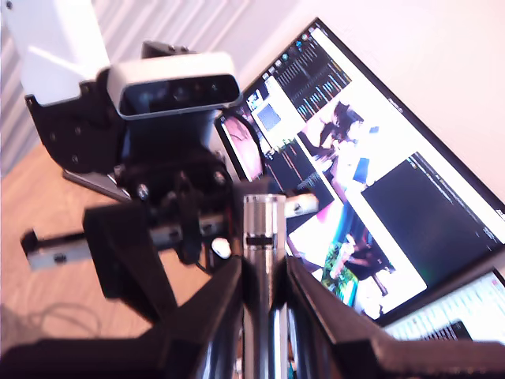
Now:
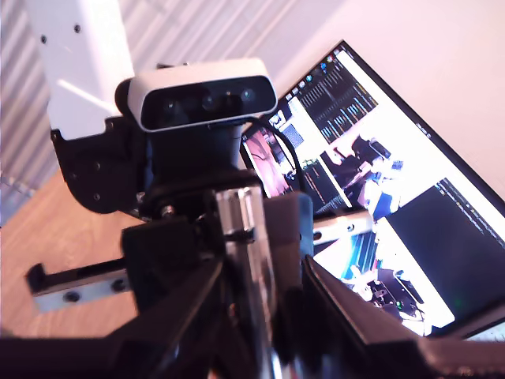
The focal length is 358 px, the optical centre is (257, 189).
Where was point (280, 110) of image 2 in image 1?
[257, 90]
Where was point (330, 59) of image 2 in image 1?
[305, 37]
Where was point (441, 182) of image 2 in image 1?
[413, 156]
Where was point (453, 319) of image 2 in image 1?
[425, 287]
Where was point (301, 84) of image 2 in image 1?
[278, 63]
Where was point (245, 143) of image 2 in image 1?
[223, 124]
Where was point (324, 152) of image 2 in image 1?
[301, 131]
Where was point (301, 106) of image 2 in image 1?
[277, 85]
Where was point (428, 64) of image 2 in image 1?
[400, 40]
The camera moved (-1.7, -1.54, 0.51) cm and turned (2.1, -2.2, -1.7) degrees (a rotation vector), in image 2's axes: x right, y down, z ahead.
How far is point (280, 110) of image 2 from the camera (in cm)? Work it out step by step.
In image 1: (257, 90)
Lens distortion: small
Corrected for the turn = (257, 90) rotated by (-2.1, 2.2, 1.7) degrees = (273, 104)
Shift in x = 273 - 280 = -7 px, too small to triangulate
Estimated depth ≈ 88.6 cm
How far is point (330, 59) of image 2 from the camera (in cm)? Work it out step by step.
In image 1: (305, 37)
Lens distortion: small
Corrected for the turn = (305, 37) rotated by (-2.1, 2.2, 1.7) degrees = (323, 53)
Shift in x = 323 - 330 = -7 px, too small to triangulate
Estimated depth ≈ 83.3 cm
